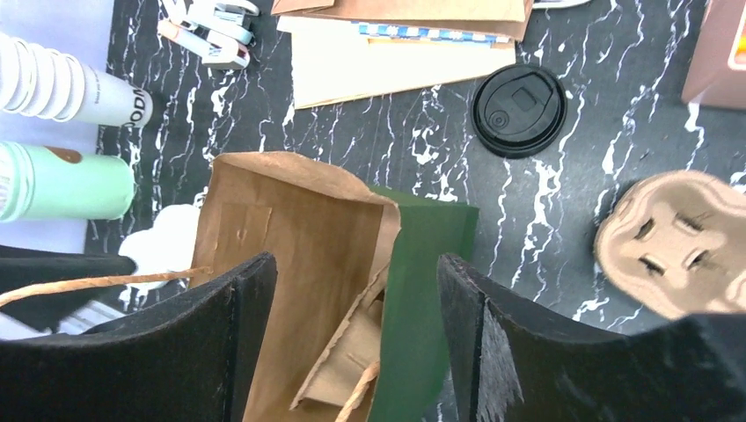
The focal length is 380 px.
The distance from the paper bag at (302, 217) to the black lid at (519, 105) is 229 mm.
Looking through the camera, the paper bag at (302, 217) is about 293 mm away.
The black lid is approximately 87 mm in width.
